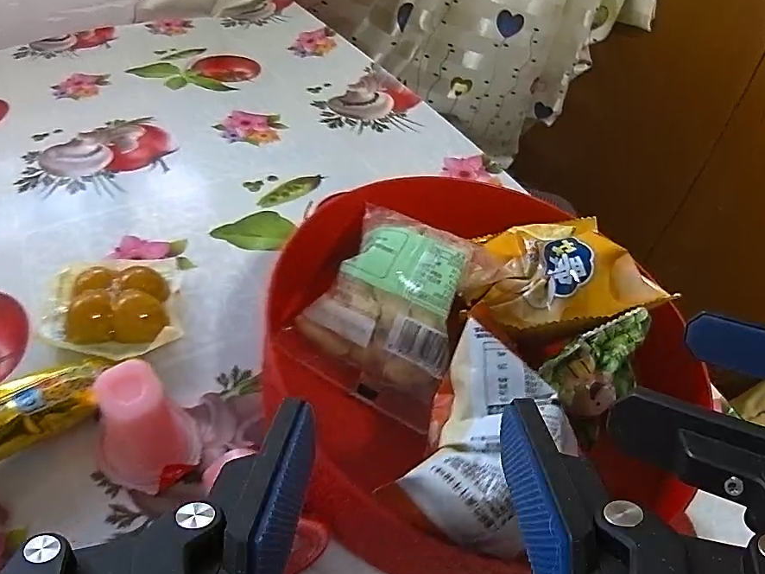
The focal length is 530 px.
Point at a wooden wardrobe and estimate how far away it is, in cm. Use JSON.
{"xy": [706, 125], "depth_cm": 79.9}
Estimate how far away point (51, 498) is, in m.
0.168
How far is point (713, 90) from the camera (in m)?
0.766
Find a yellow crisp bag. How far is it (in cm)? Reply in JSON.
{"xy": [567, 277], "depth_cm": 23.9}
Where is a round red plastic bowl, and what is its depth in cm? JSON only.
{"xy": [365, 449], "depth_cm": 21.6}
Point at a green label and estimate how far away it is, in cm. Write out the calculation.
Location: (414, 265)
Opposite edges: (363, 244), (457, 286)
Size in pixels = √((457 − 363)² + (286 − 244)²) = 103 px
Actual size ≈ 4.4 cm
Depth = focal length × actual size ÷ size in pixels = 530 × 4.4 ÷ 103 = 22.6 cm
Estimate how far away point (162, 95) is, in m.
0.400
